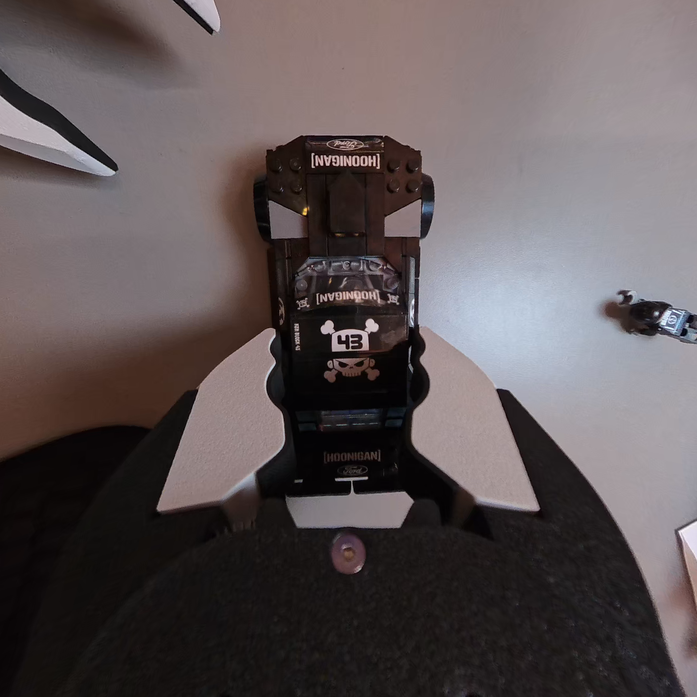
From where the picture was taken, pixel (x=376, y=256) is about 12.6 cm away.
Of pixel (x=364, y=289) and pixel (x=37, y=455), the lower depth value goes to pixel (x=364, y=289).
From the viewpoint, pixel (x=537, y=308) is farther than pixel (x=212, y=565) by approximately 12.8 cm.
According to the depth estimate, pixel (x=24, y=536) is 14.0 cm from the camera.
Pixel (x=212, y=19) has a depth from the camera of 10.1 cm.
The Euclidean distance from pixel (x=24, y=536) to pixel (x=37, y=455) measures 3.8 cm.
